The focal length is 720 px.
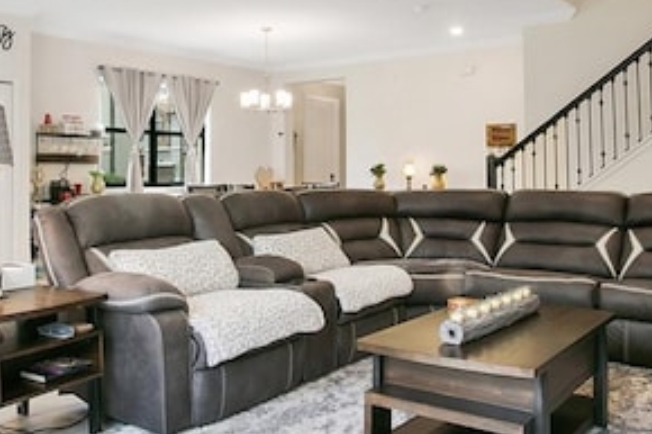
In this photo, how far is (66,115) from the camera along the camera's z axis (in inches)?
292

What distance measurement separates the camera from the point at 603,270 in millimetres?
4859

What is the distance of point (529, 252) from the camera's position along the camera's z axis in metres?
5.13

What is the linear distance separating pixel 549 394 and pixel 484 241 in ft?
8.89

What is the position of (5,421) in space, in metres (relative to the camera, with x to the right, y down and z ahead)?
(-1.43, 0.91, 3.16)

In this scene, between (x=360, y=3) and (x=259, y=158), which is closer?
(x=360, y=3)

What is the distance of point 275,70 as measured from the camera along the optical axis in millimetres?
10113

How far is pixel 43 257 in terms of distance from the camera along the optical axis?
10.8 ft

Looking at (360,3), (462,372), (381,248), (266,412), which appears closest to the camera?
(462,372)

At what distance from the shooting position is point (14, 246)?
6.50m

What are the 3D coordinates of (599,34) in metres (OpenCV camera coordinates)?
(2.60, -1.77, 7.12)

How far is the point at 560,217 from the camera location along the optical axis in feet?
16.9

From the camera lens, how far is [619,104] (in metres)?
7.08

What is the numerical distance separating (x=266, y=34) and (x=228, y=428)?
18.1 ft

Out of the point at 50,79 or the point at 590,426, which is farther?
the point at 50,79

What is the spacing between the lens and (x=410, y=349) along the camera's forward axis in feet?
9.11

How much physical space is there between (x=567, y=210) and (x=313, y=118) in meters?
6.51

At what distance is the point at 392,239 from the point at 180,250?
2.24 m

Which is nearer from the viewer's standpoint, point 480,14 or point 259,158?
point 480,14

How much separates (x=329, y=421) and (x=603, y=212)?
2699 millimetres

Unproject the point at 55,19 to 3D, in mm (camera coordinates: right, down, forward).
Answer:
(-2686, -1961, 6766)

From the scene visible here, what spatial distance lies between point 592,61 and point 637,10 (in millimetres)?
596

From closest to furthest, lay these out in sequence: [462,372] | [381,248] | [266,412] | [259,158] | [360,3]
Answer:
[462,372] → [266,412] → [381,248] → [360,3] → [259,158]
